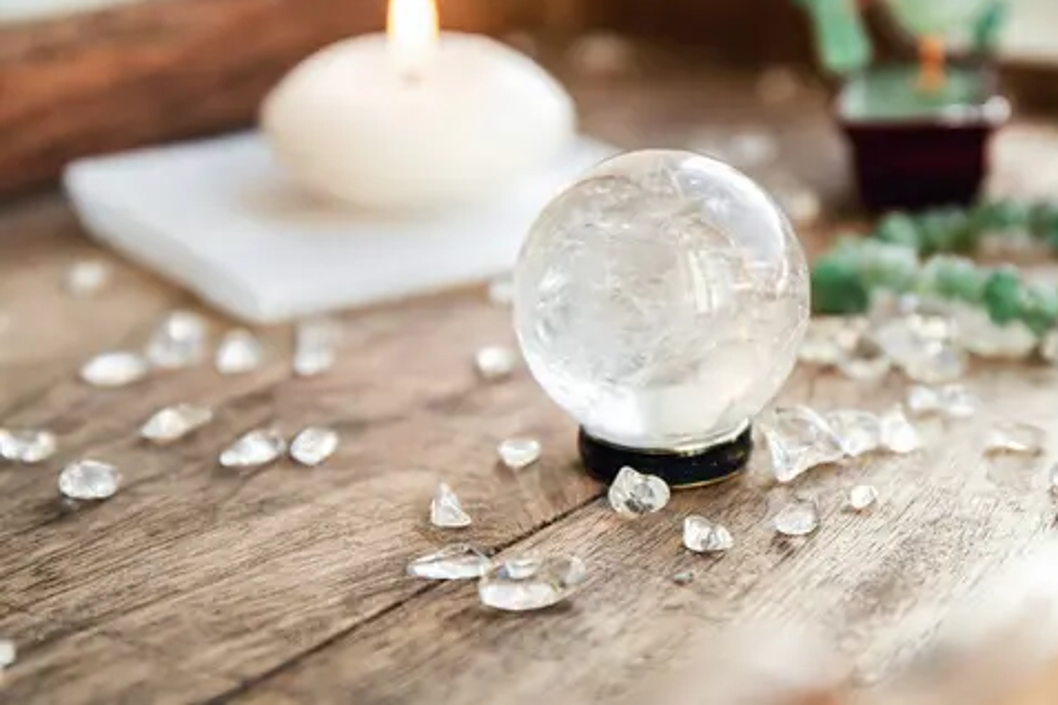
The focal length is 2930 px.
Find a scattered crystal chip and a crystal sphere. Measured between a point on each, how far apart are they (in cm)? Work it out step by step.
Scattered crystal chip: pixel (531, 581), depth ≈ 49.4 cm
Crystal sphere: pixel (662, 300), depth ≈ 51.0 cm
Difference in the image plane ≈ 5.2 cm
Depth difference = 51.0 - 49.4 = 1.6 cm
Distance = √(difference in the image plane² + depth difference²) = √(5.2² + 1.6²) = 5.4 cm
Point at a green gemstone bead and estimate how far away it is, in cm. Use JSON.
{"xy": [932, 1], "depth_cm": 64.2}
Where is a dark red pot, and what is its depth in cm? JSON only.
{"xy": [923, 154], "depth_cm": 65.8}
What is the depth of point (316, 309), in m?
0.61
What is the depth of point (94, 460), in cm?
54.6
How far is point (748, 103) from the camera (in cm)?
75.7
